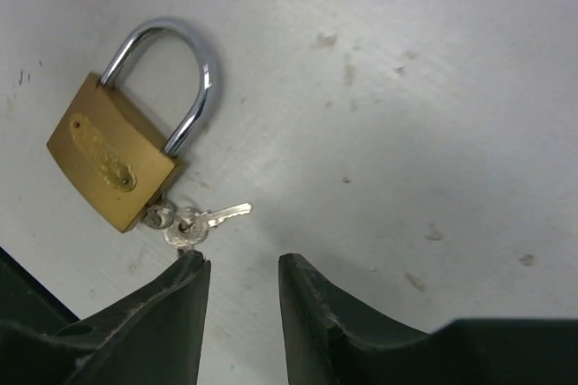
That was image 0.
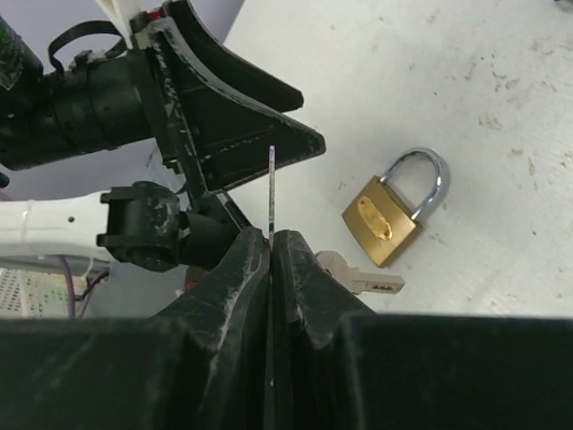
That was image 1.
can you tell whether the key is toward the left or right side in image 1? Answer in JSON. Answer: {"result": "right"}
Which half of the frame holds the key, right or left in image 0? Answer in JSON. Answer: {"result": "left"}
